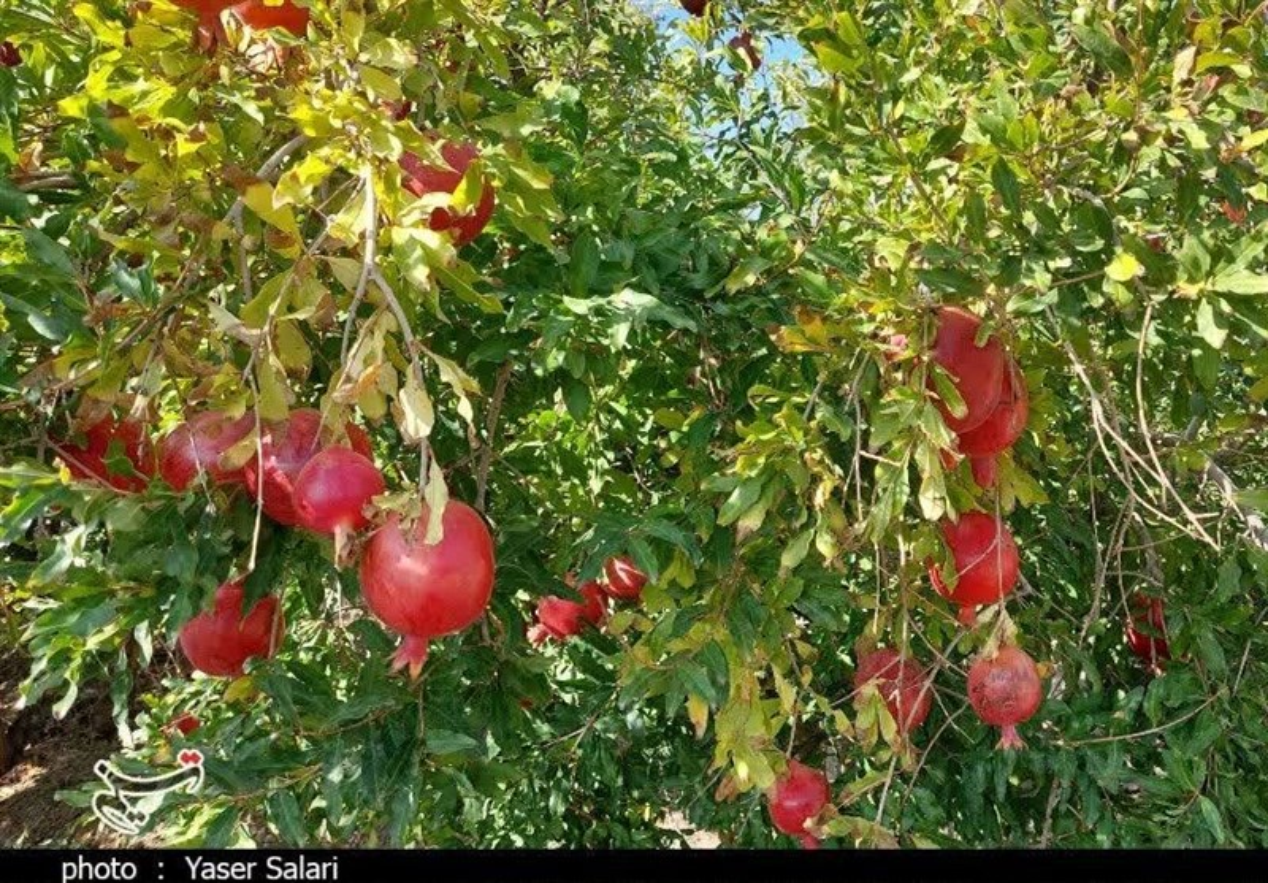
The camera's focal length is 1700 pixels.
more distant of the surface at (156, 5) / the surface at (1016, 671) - the surface at (1016, 671)
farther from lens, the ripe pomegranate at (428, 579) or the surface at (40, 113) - the surface at (40, 113)
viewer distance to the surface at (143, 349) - 1142 millimetres
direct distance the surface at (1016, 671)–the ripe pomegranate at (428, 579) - 581 millimetres
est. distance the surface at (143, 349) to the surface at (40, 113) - 314 millimetres
